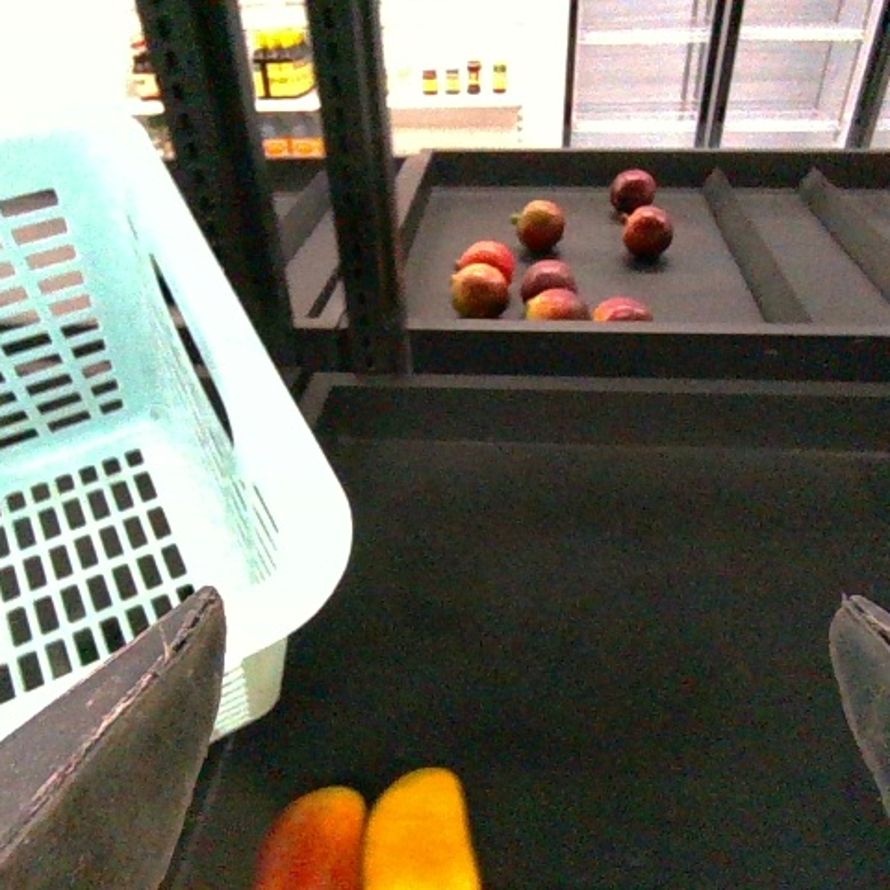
Relative to my fingers, the metal post near <193, 38> is on my left.
The approach depth from the fingertips to the metal post near <193, 38> is about 15.4 in.
